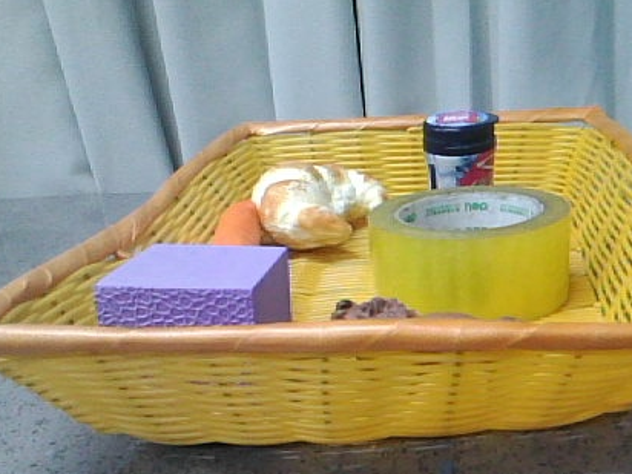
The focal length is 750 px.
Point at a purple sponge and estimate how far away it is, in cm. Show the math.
Position in the image: (195, 287)
Edge pixels: (95, 287), (288, 283)
Size in pixels = √((288 - 95)² + (287 - 283)²) = 193 px
Physical size ≈ 7.7 cm
Depth = focal length × physical size / size in pixels = 750 × 7.7 / 193 = 29.9 cm
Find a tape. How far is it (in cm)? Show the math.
Position in the image: (470, 249)
Edge pixels: (369, 244), (569, 256)
Size in pixels = √((569 - 369)² + (256 - 244)²) = 200 px
Physical size ≈ 10.5 cm
Depth = focal length × physical size / size in pixels = 750 × 10.5 / 200 = 39.4 cm
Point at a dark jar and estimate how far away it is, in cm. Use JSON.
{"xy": [462, 148], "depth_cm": 47.9}
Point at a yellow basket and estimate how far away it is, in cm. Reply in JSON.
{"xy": [395, 385], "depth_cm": 26.5}
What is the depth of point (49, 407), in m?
0.357
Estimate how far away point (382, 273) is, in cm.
39.9
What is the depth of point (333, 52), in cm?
70.4
